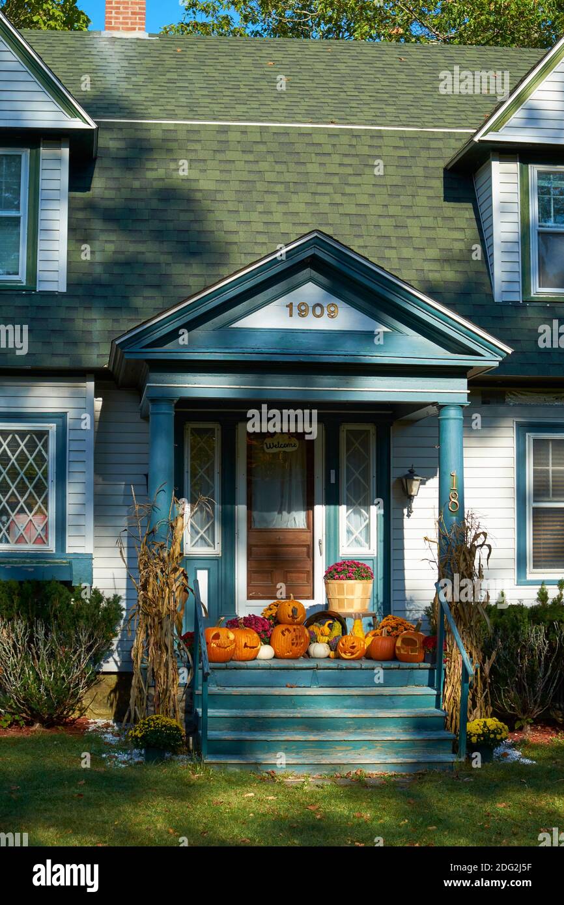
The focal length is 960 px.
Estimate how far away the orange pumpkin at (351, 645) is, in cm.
952.3
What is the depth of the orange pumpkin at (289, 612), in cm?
990.6
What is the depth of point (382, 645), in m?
9.508
